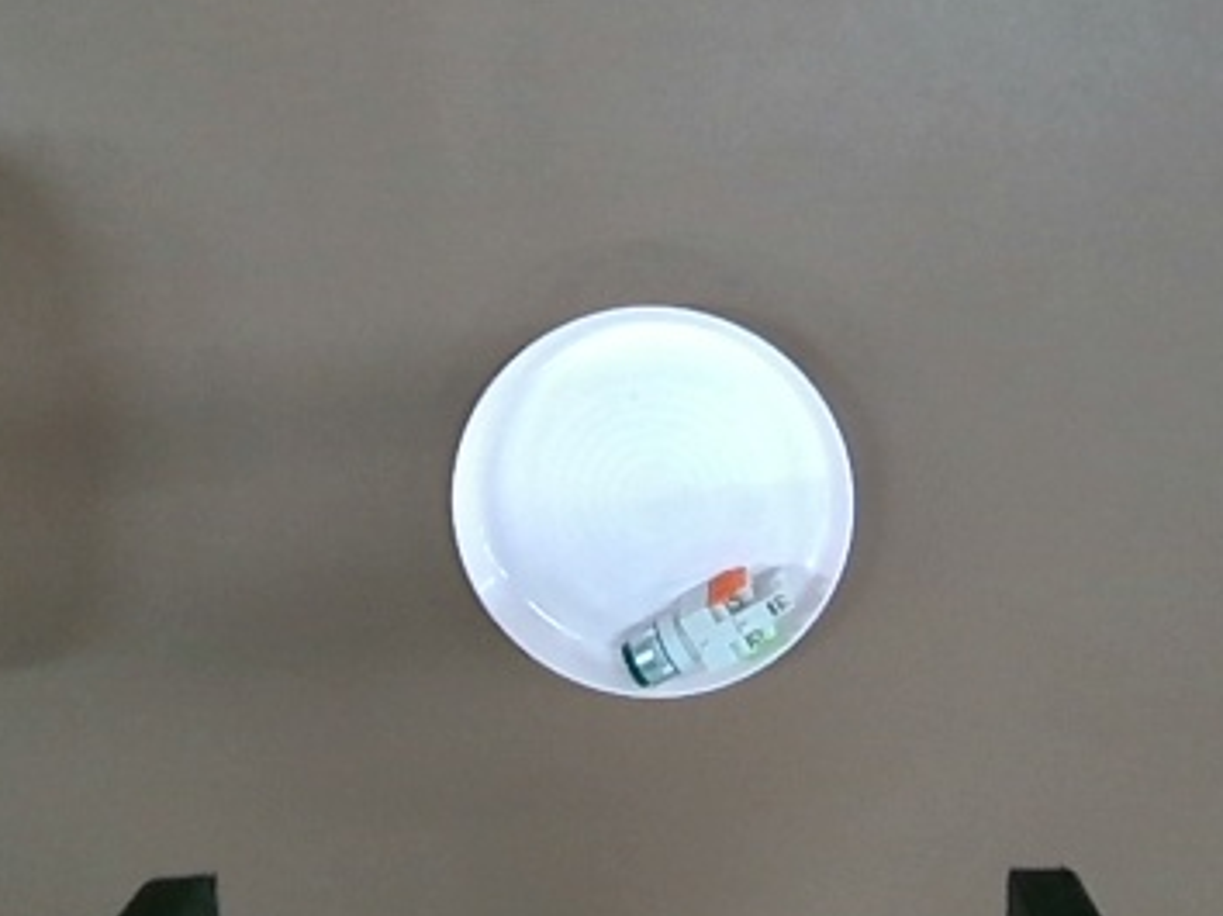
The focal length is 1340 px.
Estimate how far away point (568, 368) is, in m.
0.617
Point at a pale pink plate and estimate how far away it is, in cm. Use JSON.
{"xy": [627, 451], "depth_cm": 62.5}
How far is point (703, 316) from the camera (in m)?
0.604
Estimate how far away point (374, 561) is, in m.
0.642
